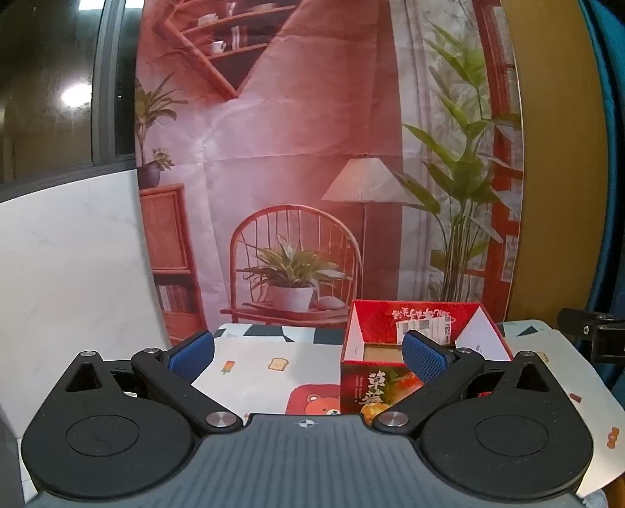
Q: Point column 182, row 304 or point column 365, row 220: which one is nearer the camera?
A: point column 365, row 220
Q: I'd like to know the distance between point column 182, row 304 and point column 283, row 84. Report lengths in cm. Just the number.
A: 80.4
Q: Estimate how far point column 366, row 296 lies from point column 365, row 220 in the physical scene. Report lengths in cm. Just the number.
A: 23.8
